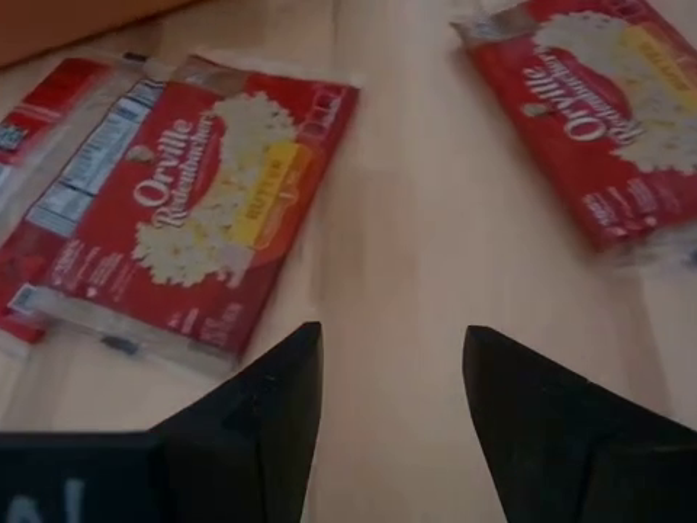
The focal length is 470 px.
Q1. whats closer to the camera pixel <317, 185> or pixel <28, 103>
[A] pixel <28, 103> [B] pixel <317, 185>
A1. [B]

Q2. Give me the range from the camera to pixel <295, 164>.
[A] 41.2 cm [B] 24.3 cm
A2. [B]

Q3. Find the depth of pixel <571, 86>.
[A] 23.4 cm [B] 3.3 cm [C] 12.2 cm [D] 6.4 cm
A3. [A]

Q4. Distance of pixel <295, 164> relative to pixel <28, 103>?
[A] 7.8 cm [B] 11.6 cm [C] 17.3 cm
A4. [C]

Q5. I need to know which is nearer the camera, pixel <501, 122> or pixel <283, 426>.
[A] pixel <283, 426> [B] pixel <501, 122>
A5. [A]

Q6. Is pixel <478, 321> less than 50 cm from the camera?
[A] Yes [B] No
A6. [A]

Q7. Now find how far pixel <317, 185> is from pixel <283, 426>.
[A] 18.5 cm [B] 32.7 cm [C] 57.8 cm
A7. [A]

